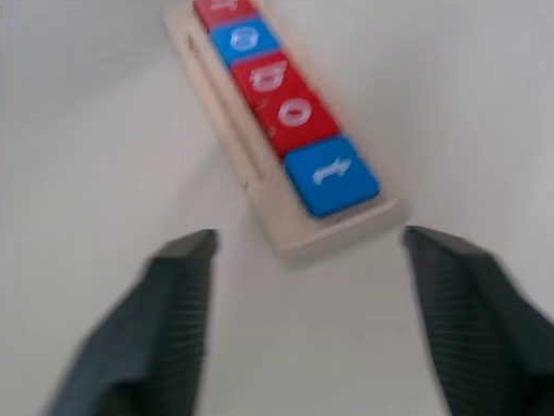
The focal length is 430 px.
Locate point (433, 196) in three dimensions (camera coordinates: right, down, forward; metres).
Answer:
(0.063, -0.005, 0.169)

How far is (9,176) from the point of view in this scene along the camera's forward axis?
19.5cm

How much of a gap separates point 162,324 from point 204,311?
21mm

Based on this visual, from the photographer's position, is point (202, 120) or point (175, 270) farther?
point (202, 120)

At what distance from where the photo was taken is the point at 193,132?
0.198 m

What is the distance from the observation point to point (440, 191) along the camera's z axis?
0.170 m

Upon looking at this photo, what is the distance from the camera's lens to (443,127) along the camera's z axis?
0.623 feet

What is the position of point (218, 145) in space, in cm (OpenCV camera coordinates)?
(-2.6, -2.8, 19.3)

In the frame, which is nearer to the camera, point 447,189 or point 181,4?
point 447,189

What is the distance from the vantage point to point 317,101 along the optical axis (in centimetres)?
19.4

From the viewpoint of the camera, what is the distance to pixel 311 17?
231 mm

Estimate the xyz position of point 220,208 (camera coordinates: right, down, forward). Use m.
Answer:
(-0.023, 0.000, 0.176)

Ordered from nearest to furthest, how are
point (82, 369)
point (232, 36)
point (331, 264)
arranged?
point (82, 369), point (331, 264), point (232, 36)

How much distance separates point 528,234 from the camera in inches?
6.38

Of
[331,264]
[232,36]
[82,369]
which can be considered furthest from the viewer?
[232,36]

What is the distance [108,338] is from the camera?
0.066m

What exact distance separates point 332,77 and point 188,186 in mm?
87

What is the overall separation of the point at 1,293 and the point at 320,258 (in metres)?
0.125

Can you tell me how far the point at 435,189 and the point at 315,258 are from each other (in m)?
0.058

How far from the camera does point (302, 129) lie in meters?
0.185

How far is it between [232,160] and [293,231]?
0.148 feet

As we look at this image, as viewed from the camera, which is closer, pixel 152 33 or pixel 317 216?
pixel 317 216

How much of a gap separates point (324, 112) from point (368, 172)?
0.037m
